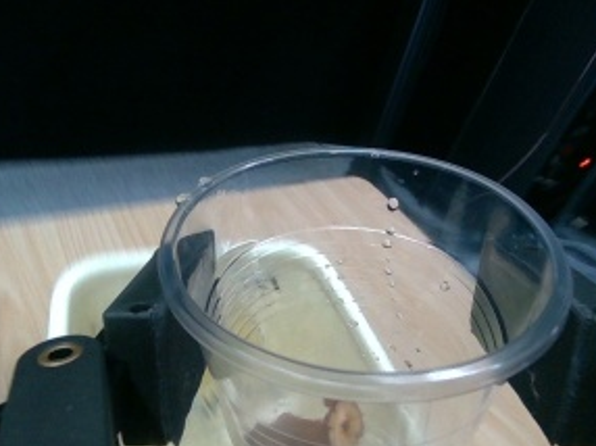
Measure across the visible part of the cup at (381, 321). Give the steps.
True size: about 5.9 cm
Endpoints: (180, 321), (561, 321)
Apparent size = 561 - 180 = 381 px
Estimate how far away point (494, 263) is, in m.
0.102
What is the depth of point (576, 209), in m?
1.868
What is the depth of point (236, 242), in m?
0.110
